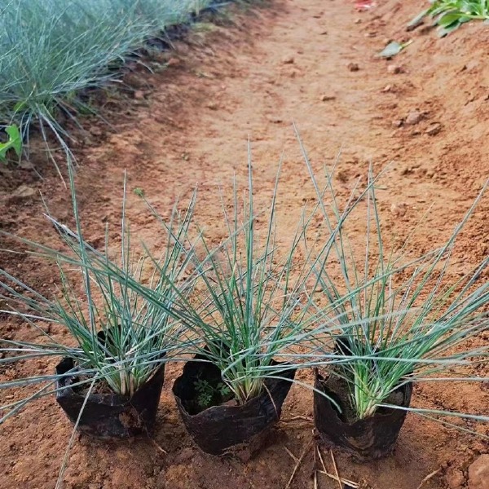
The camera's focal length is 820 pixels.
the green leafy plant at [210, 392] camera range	88 centimetres
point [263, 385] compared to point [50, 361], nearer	point [263, 385]
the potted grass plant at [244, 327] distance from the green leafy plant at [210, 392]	10 centimetres
